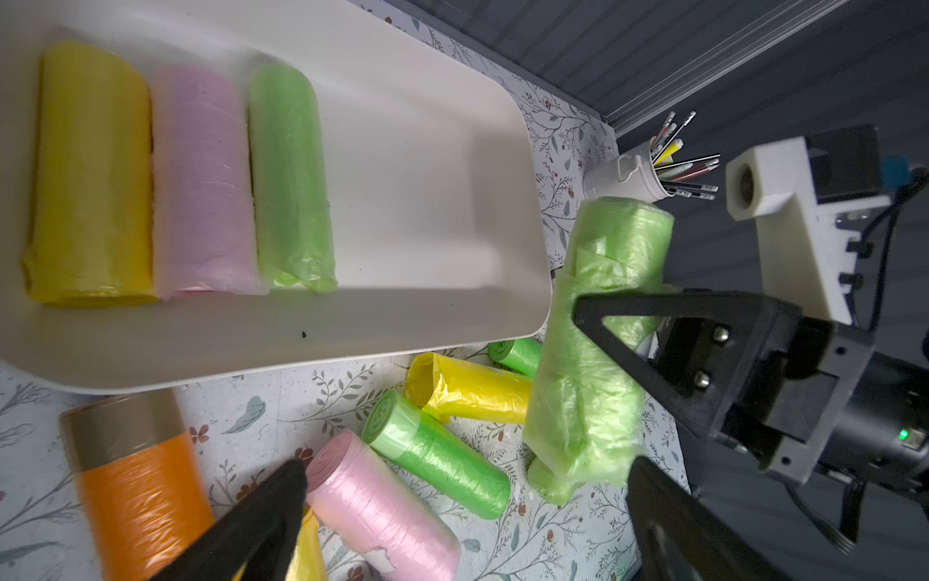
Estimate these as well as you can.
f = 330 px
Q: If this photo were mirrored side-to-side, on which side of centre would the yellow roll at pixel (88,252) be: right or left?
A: Right.
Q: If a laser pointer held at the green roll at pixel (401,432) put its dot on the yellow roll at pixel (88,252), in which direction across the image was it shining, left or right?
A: Left.
